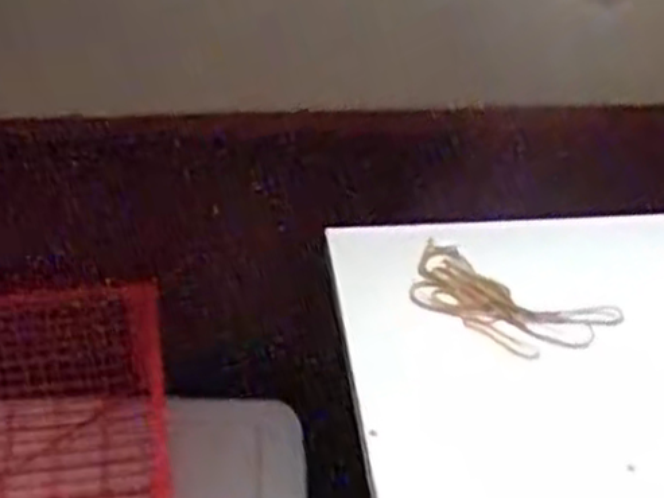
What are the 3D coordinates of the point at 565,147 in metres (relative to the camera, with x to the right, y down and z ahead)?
(0.243, -0.106, 1.034)

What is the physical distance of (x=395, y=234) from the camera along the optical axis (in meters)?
0.727

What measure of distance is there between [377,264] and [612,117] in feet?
1.472

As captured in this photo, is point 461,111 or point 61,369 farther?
point 61,369

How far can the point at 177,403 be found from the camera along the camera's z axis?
1149 mm

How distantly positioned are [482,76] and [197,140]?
0.356 meters

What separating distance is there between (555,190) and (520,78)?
0.591ft

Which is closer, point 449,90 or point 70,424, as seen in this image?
point 449,90

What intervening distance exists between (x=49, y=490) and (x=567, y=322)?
62.7 cm

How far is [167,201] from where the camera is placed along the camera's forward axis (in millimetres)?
768

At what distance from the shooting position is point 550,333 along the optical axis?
0.649 m

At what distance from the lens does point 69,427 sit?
1082 millimetres

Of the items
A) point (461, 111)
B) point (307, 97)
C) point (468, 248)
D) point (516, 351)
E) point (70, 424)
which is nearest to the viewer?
point (516, 351)

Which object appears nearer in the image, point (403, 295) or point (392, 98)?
point (403, 295)

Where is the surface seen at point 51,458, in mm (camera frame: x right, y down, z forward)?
(-300, 224, 1060)

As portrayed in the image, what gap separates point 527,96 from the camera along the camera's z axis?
3.198 feet

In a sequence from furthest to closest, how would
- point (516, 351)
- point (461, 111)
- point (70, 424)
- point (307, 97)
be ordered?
point (70, 424), point (461, 111), point (307, 97), point (516, 351)

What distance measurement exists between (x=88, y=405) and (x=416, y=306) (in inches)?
22.49

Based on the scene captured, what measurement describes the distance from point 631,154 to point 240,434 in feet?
1.727

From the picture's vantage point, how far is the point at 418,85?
3.017 feet

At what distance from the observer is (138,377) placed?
1.085m

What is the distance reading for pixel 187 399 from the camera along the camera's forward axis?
116.6 cm

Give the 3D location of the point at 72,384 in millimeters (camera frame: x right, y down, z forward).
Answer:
(-292, 152, 1111)
